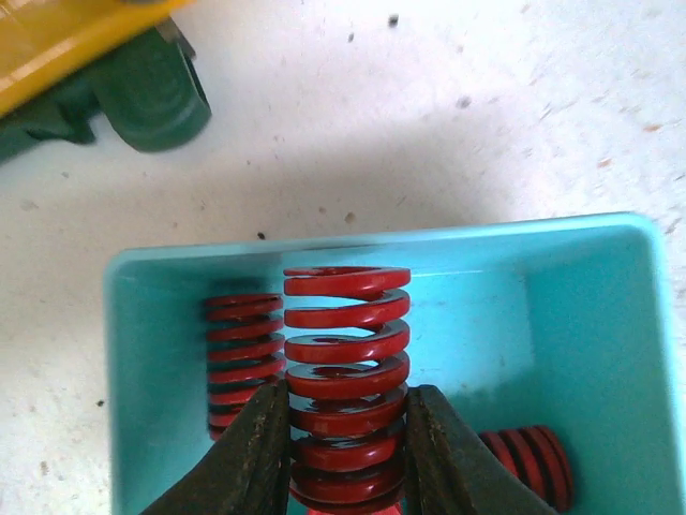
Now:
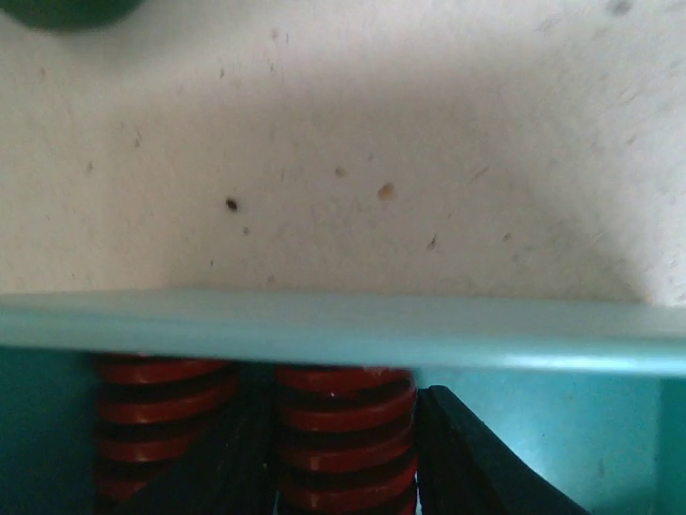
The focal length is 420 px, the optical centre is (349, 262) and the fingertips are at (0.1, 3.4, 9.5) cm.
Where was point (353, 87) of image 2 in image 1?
[323, 162]
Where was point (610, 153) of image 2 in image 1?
[473, 181]
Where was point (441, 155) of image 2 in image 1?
[378, 193]
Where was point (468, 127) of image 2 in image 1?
[392, 176]
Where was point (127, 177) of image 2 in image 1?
[197, 227]
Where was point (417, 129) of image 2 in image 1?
[363, 181]
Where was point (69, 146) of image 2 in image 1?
[162, 214]
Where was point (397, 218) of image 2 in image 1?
[358, 231]
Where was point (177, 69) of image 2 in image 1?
[222, 163]
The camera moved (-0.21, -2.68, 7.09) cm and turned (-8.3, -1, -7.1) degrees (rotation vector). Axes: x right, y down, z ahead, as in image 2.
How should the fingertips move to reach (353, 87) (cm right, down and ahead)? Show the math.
In image 1: (323, 162)
Lens distortion: small
Without the rotation = (323, 162) rotated by (8.3, 1, 7.1) degrees = (346, 93)
Disparity in x = 346 − 353 = -7 px, too small to triangulate
Depth ≈ 10.2 cm
Right of the camera = (x − centre x) × depth / focal length = (353 − 349) × 10.2 / 420 = 0.1 cm
Down from the camera = (y − centre y) × depth / focal length = (87 − 262) × 10.2 / 420 = -4.2 cm
From the fingertips = (right, down, depth) − fingertips = (0.1, -4.2, 10.2) − (0.1, 3.4, 9.5) = (0.0, -7.6, 0.7) cm
Is that point where the fingertips would close? no
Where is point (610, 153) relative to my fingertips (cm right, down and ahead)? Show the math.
In image 1: (473, 181)
Lens distortion: small
Without the rotation = (473, 181) rotated by (8.3, 1, 7.1) degrees = (499, 133)
Disparity in x = 499 − 610 = -111 px
Pixels from centre = 499 − 349 = 150 px
Depth = (focal length × move right − pixels from centre × move ahead) / disparity = (420 × (-0.21) − 150 × 7.09) / (-111) = (-88.2 − 1063.5) / (-111) = -1151.7 / (-111) = 10.4 cm
Right of the camera = (x − centre x) × depth / focal length = (610 − 349) × 10.4 / 420 = 6.5 cm
Down from the camera = (y − centre y) × depth / focal length = (153 − 262) × 10.4 / 420 = -2.7 cm
From the fingertips = (right, down, depth) − fingertips = (6.5, -2.7, 10.4) − (0.1, 3.4, 9.5) = (6.4, -6.1, 0.9) cm
Is that point where the fingertips would close? no
